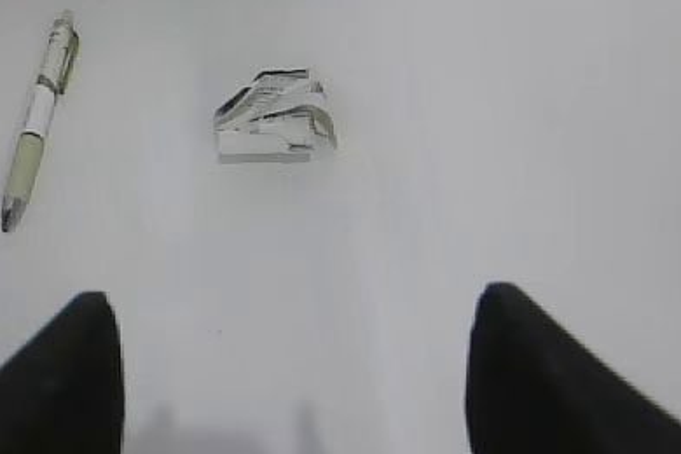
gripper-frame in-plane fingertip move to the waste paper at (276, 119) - 0.7 centimetres left / 8.1 centimetres down
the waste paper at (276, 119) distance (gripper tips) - 31.5 centimetres
